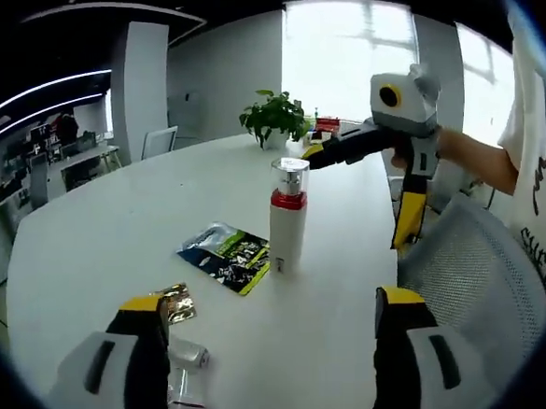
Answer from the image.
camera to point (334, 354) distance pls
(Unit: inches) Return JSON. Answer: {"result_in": 6.5}
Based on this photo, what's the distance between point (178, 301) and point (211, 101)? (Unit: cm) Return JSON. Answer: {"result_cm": 321.2}
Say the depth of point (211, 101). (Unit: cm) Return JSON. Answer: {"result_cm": 274.6}
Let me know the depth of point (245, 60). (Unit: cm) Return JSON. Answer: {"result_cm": 226.9}
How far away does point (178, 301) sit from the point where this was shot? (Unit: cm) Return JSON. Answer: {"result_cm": 22.1}
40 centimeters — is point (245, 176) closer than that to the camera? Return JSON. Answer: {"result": false}
